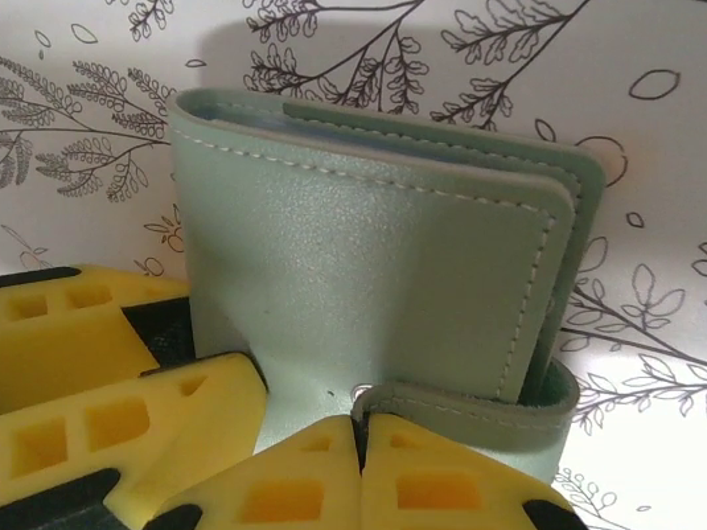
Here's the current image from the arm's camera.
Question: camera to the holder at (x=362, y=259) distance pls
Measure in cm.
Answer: about 8.4 cm

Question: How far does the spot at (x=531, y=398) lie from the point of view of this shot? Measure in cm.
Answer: about 9.6 cm

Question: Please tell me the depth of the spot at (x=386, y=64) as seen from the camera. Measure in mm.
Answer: about 88 mm

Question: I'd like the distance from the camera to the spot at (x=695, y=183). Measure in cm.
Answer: about 7.8 cm

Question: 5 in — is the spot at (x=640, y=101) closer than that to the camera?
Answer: yep

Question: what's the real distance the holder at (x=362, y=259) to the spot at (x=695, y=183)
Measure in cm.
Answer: about 5.3 cm

